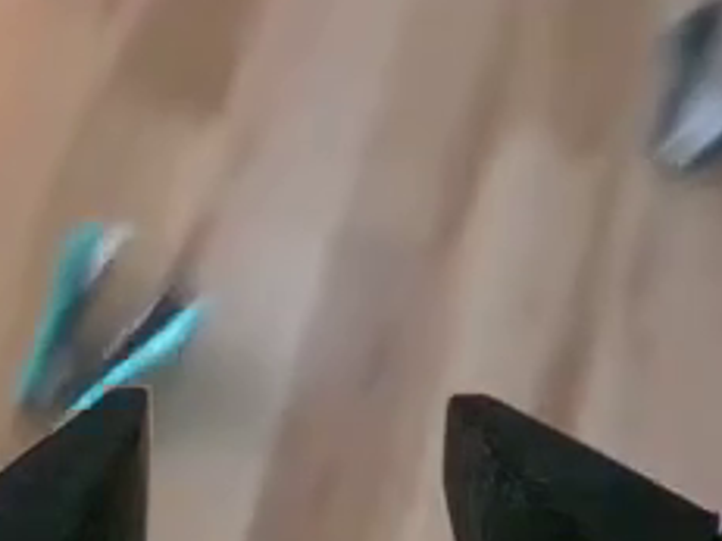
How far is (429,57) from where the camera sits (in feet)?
1.145

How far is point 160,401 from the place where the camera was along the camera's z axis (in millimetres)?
293

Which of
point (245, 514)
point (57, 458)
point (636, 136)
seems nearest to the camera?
point (57, 458)

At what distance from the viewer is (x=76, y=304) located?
0.915ft

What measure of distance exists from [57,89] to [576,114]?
6.80 inches

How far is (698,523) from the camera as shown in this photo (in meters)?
0.080

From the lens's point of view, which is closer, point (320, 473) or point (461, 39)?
point (320, 473)

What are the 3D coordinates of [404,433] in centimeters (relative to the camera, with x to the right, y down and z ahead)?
(1.2, 4.9, 30.8)

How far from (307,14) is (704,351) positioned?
0.553ft

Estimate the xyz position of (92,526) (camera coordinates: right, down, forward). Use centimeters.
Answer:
(-2.0, 1.9, 7.3)

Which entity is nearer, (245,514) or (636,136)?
(245,514)

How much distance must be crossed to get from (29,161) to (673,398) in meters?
0.214

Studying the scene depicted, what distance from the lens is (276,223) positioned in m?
0.319

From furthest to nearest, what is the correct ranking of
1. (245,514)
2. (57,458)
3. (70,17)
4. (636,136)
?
1. (636,136)
2. (70,17)
3. (245,514)
4. (57,458)

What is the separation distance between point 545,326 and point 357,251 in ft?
0.207

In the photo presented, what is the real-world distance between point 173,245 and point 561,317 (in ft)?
0.406

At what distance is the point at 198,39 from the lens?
13.05 inches

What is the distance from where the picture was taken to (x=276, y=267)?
1.031ft

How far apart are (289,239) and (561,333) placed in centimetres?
9.0

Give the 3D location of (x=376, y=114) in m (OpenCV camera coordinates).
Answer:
(0.004, -0.051, 0.338)

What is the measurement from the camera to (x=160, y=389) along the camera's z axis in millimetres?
294

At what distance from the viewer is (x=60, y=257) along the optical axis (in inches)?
11.72

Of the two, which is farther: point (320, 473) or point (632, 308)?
point (632, 308)
